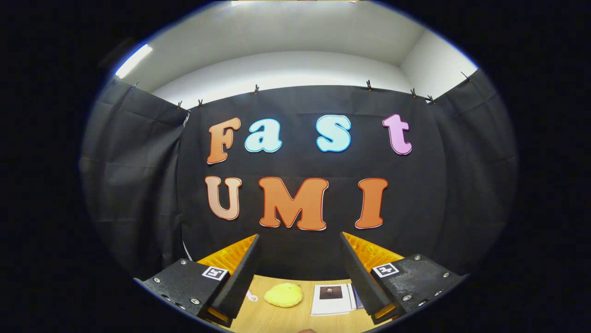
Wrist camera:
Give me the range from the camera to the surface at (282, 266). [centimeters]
75.8
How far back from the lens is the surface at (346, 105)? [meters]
0.836
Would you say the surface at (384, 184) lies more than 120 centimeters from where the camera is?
No
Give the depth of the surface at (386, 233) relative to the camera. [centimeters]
70.1
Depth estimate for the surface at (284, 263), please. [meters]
0.759
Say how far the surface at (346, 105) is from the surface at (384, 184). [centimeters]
59.2
